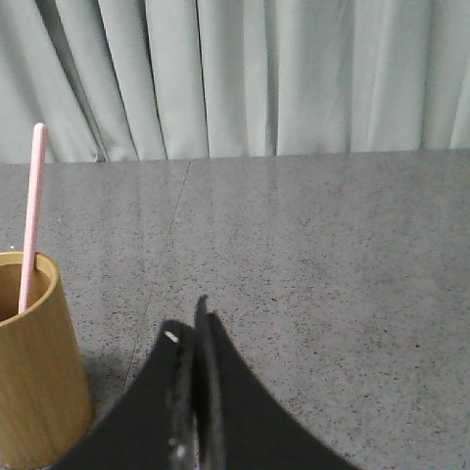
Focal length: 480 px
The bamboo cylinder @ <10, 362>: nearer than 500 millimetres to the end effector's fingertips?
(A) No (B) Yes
(B) Yes
